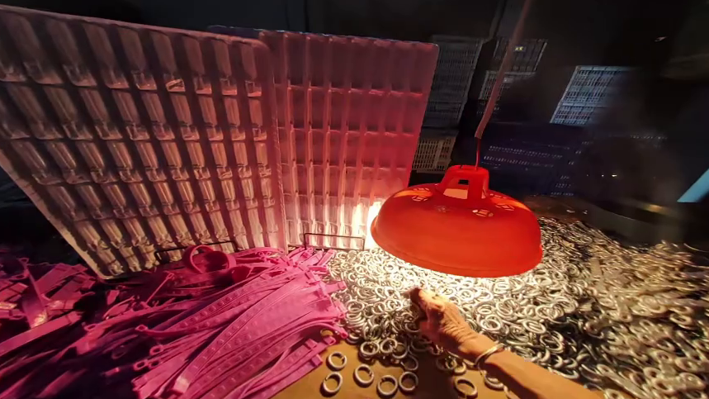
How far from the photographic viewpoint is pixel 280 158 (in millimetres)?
516

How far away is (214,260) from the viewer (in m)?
0.566

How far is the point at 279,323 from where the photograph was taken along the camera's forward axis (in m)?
0.406

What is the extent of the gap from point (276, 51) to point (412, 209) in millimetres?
392

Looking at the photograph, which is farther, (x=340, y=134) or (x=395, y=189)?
(x=395, y=189)

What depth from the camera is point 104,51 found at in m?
0.332

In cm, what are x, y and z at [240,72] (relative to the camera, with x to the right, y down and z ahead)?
(-17.4, -25.7, 40.8)

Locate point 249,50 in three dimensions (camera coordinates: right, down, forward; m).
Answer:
(-0.158, -0.296, 0.403)

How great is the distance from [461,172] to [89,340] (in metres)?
0.643

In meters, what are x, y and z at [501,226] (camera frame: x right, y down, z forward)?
(0.210, 0.051, 0.361)

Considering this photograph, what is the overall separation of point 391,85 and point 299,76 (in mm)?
162

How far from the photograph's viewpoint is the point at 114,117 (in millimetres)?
375

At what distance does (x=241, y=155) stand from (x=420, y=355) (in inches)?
21.75

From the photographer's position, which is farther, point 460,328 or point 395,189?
point 395,189

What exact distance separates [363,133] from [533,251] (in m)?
0.394

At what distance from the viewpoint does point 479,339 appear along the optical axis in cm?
42.0

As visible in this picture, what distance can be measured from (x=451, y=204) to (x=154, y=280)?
2.109ft

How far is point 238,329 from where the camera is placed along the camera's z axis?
0.371 meters

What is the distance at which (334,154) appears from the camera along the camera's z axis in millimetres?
527

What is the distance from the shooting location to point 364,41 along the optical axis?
43.2 centimetres
